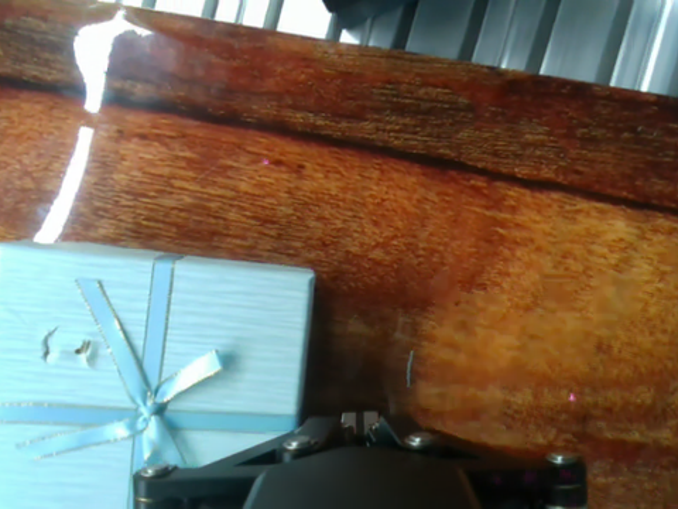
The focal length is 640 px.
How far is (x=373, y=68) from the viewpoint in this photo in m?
0.39

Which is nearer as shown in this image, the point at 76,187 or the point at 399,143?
the point at 399,143

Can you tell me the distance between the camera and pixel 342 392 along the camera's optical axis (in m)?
0.39

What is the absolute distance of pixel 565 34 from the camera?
366 millimetres

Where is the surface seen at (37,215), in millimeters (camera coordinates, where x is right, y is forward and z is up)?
(-195, 426, 25)

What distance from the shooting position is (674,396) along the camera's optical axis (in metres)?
0.36

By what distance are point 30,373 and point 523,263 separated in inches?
10.58

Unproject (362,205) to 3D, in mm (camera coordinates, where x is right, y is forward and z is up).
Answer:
(14, 388, 30)

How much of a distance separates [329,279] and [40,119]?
21.6cm

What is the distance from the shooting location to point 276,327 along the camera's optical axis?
1.051 feet

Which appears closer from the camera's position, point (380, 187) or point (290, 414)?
point (290, 414)

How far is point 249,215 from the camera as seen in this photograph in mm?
401

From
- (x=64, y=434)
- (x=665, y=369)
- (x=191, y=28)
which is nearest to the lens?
(x=64, y=434)

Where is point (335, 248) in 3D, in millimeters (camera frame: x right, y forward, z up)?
(-2, 391, 4)

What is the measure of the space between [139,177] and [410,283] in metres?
0.18

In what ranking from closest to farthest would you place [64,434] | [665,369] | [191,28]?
1. [64,434]
2. [665,369]
3. [191,28]

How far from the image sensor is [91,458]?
1.032ft

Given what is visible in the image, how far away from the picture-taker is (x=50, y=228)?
425mm

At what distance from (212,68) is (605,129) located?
0.24 m

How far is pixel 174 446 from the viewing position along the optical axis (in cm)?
31.7

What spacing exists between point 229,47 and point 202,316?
0.589ft

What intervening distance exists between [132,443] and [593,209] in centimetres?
27.7

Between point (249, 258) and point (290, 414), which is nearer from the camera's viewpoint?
point (290, 414)
